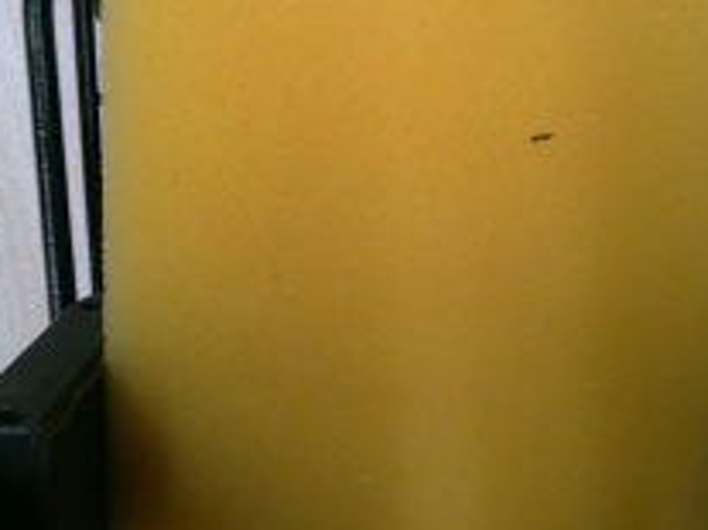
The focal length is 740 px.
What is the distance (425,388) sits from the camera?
0.062m

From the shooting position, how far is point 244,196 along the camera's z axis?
0.199ft

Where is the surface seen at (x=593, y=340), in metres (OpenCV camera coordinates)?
(0.020, 0.006, 0.061)

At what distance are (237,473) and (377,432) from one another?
0.013m

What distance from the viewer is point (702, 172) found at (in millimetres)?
61

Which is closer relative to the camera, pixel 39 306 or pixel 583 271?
pixel 583 271

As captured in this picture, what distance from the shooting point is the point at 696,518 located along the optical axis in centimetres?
6.5

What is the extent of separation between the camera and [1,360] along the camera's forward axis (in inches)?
6.04

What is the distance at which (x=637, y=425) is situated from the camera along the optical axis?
2.47 inches

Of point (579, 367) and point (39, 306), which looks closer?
point (579, 367)

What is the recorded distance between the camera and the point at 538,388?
6.2 centimetres

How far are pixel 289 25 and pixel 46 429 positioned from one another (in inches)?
1.53

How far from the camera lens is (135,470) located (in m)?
0.069

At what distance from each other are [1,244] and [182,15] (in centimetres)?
10.8

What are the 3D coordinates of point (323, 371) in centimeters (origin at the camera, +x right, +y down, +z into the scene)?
(-0.3, 0.9, 6.2)

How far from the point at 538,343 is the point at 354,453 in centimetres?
1.8

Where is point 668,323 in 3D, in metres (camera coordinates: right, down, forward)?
(0.026, 0.005, 0.062)

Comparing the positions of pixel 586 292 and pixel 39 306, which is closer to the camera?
pixel 586 292

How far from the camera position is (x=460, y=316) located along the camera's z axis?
0.061m
